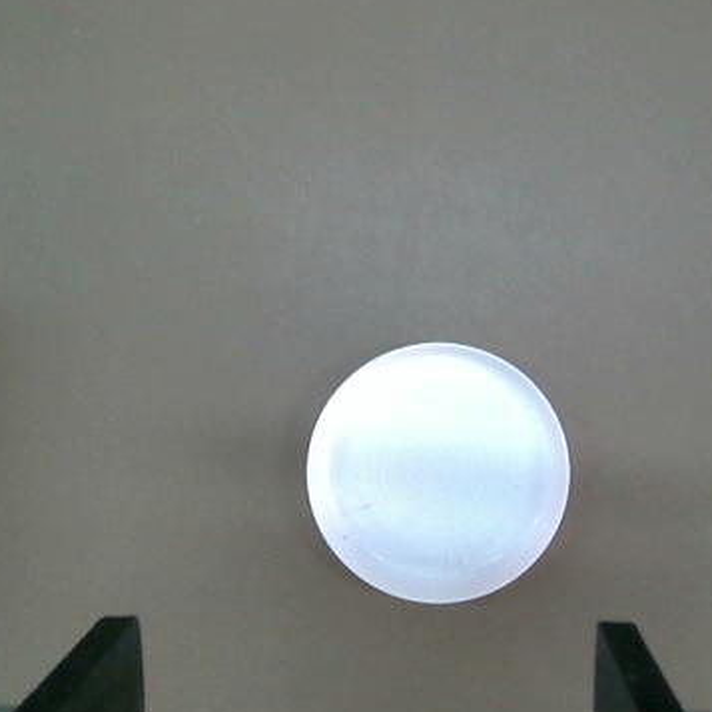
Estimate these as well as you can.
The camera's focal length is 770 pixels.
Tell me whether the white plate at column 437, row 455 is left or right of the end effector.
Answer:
right
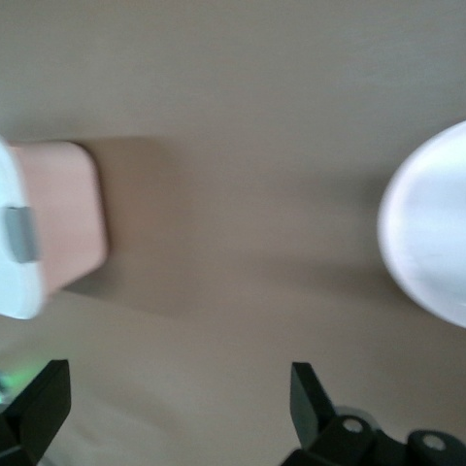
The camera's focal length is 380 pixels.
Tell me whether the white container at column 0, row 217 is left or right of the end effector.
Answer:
left
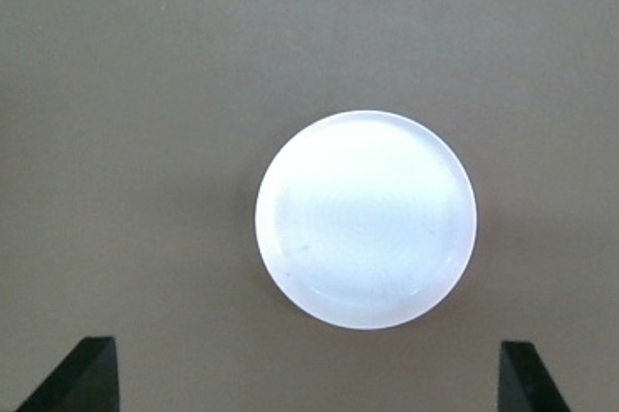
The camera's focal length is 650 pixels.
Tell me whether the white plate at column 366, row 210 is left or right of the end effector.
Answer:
right
